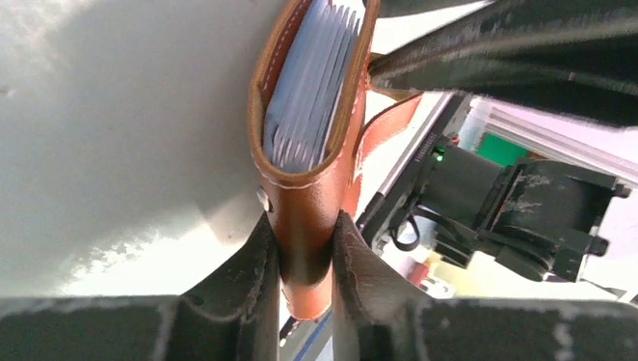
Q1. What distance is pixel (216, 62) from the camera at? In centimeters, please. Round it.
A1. 11 cm

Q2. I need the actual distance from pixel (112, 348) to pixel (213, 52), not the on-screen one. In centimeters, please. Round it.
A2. 9 cm

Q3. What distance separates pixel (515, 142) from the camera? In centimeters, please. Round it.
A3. 71 cm

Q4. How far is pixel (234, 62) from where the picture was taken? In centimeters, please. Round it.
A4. 11 cm

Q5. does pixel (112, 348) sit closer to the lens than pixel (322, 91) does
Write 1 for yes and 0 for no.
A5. 1

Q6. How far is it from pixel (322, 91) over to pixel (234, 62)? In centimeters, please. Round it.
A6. 3 cm

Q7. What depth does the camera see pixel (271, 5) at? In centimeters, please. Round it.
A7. 12 cm

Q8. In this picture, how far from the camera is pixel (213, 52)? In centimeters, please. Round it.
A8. 11 cm

